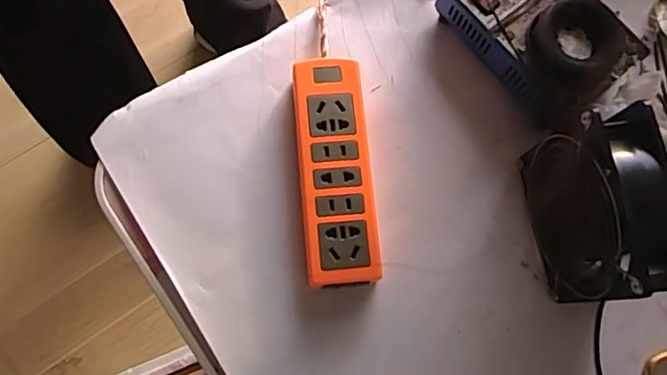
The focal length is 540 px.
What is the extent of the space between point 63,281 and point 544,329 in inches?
29.75

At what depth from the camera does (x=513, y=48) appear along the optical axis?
42.7 centimetres

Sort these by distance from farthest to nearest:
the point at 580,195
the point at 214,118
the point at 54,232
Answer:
the point at 54,232 > the point at 214,118 > the point at 580,195

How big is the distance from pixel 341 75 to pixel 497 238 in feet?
0.59

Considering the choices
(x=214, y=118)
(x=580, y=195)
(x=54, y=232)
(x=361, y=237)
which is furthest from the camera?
(x=54, y=232)

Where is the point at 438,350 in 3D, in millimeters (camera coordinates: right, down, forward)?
(79, 123, 411)

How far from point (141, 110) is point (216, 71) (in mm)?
69

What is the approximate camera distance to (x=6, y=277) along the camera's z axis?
2.778ft

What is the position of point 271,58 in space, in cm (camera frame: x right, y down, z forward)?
(-5.3, -11.0, 45.6)

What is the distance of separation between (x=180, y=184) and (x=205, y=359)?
0.14m

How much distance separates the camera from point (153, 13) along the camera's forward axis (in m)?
0.98

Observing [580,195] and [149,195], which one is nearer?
[580,195]

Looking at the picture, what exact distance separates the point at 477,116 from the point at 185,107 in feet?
0.81

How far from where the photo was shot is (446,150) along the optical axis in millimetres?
451

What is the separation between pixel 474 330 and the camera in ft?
1.37

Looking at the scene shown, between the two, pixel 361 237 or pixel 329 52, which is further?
pixel 329 52

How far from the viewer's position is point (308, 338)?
0.41 metres

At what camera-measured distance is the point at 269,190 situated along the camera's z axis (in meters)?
0.43

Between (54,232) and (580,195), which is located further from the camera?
(54,232)

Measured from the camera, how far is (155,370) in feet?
2.17

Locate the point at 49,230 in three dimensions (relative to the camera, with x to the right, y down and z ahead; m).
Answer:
(-0.464, 0.070, 0.882)

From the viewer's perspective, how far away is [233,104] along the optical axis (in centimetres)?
44.7

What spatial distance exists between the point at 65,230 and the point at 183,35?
40.9 cm
